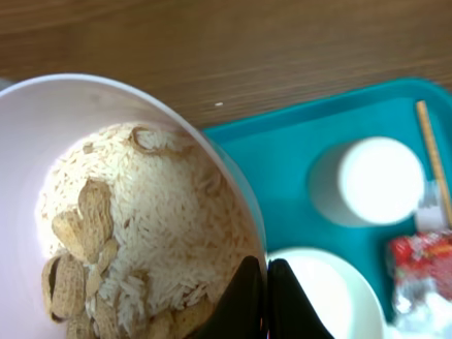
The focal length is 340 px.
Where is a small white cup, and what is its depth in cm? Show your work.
Pixel: (365, 180)
Opposite edges: (363, 139), (369, 225)
Apparent size = √((369 - 363)² + (225 - 139)²) = 86 px
Actual size ≈ 5.6 cm
Distance = focal length × actual size / apparent size = 340 × 5.6 / 86 = 22.1 cm
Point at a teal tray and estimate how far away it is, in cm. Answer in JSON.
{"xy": [275, 142], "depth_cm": 30.7}
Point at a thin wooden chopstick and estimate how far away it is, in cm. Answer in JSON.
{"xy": [421, 106], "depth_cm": 30.3}
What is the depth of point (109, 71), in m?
0.318
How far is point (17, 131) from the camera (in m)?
0.115
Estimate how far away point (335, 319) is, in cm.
27.6
